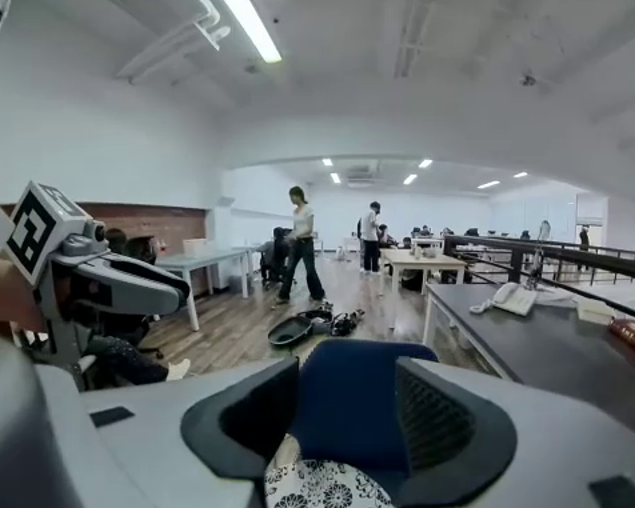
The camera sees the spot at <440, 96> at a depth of 2.2 m.
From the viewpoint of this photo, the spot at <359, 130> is 2.6 m away.
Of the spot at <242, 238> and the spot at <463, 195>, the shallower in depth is the spot at <242, 238>.
